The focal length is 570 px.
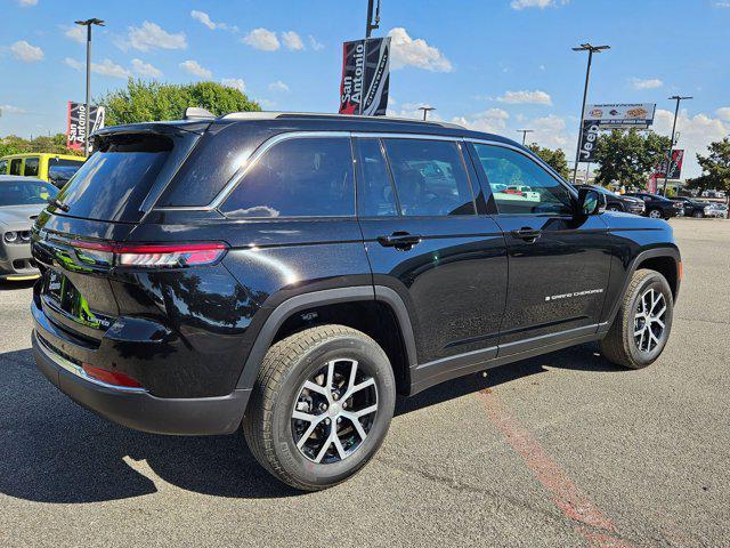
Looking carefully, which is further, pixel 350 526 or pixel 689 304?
pixel 689 304

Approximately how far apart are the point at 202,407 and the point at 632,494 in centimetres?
217

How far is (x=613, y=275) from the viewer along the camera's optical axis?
4289 millimetres

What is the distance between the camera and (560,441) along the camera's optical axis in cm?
347

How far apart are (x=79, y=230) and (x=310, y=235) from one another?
107 cm

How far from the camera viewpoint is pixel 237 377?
2555mm

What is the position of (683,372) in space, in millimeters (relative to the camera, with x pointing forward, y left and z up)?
(4793, -2695, -834)

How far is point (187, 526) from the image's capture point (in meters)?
2.55

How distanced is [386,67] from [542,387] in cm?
898

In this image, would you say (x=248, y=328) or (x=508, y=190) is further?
(x=508, y=190)

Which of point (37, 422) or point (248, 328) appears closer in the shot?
point (248, 328)

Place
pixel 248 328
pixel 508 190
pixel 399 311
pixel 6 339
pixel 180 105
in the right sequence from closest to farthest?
pixel 248 328 < pixel 399 311 < pixel 508 190 < pixel 6 339 < pixel 180 105

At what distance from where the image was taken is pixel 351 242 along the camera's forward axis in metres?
2.85

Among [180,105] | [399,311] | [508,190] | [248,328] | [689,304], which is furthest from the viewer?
[180,105]

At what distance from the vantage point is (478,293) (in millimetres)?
3398

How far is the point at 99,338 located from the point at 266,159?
1116 millimetres

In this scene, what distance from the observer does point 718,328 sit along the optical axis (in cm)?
643

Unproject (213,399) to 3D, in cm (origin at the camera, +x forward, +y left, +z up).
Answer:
(252, 67, -55)

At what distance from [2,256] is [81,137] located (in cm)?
2408

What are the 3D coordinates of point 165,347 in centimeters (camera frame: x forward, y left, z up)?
(239, 84, -31)

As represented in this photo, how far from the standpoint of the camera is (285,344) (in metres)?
2.70

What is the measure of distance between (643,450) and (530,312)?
1.04 meters

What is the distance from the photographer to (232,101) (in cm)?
6325
